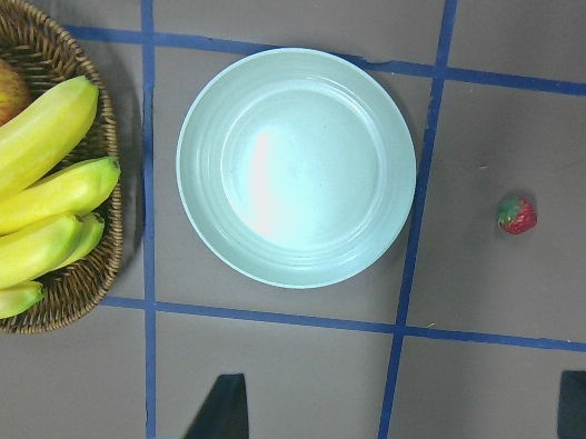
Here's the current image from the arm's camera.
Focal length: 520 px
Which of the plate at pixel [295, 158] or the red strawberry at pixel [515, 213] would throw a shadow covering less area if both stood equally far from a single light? the red strawberry
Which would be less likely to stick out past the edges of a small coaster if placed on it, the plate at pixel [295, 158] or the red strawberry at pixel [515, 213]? the red strawberry
